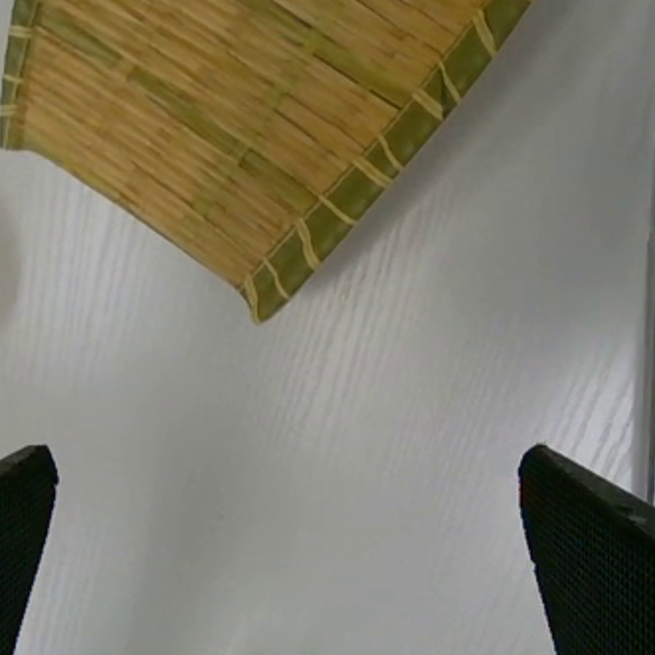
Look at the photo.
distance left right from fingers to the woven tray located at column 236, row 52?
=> 1.8 cm to the left.
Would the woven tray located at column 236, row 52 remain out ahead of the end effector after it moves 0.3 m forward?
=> No
